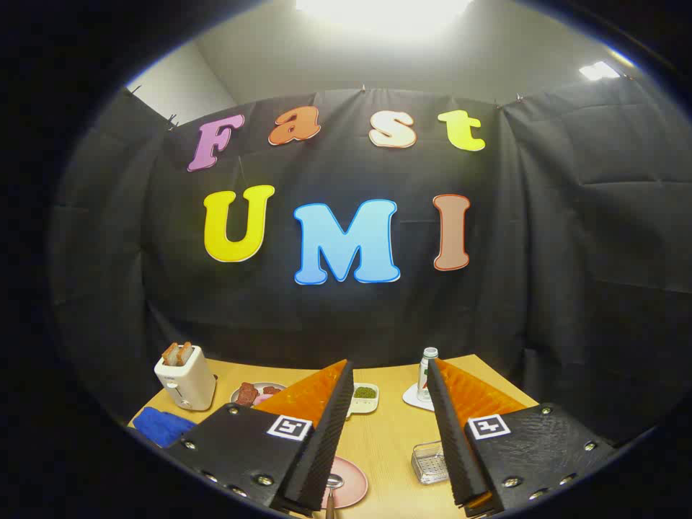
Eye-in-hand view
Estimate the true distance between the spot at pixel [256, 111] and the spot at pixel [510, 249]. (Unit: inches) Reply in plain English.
Straight-line distance, the spot at pixel [256, 111] to the spot at pixel [510, 249]: 45.6 inches.
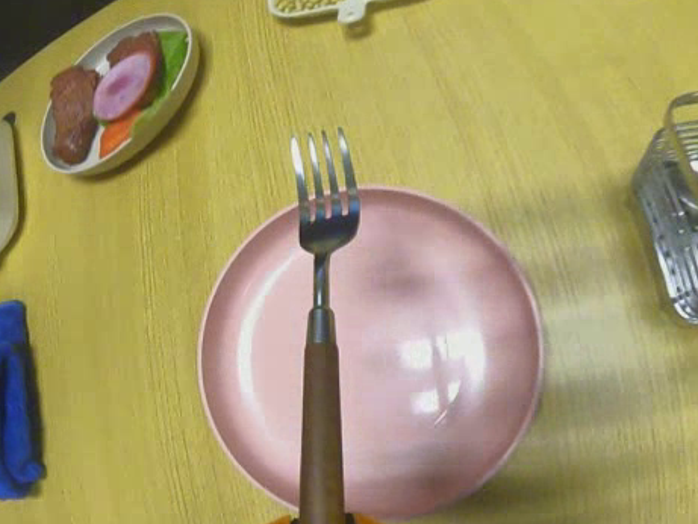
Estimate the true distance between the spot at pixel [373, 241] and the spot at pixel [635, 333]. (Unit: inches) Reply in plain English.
Straight-line distance, the spot at pixel [373, 241] to the spot at pixel [635, 333]: 6.4 inches.
